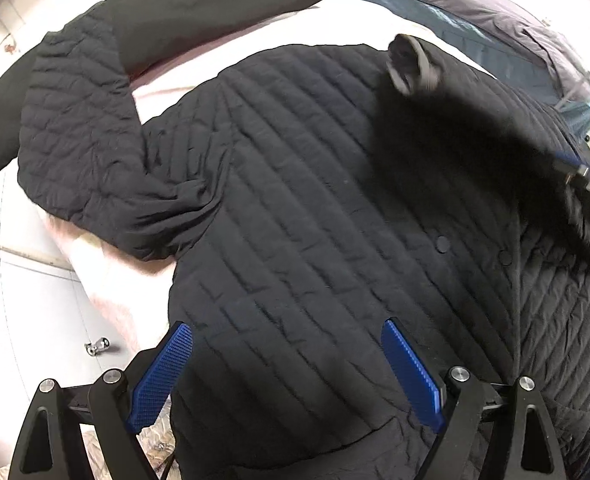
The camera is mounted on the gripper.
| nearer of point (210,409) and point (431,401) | point (431,401) |
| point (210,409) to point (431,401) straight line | 173 mm |
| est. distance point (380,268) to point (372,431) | 133 mm |
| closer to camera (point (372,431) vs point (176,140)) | point (372,431) |
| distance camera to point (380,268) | 193 mm |
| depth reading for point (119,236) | 179 mm |
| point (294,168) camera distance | 207 mm |
